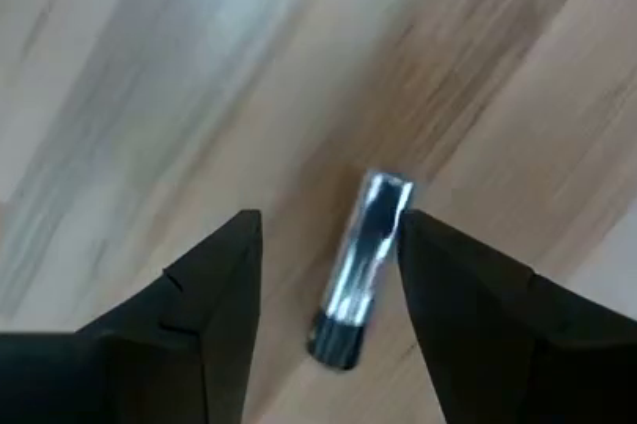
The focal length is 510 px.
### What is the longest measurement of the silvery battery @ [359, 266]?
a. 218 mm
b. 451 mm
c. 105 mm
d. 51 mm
d

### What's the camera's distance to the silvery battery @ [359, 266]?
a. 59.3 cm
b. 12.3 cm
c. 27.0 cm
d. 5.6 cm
b

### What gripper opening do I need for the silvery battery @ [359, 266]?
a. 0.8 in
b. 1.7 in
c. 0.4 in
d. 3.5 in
c

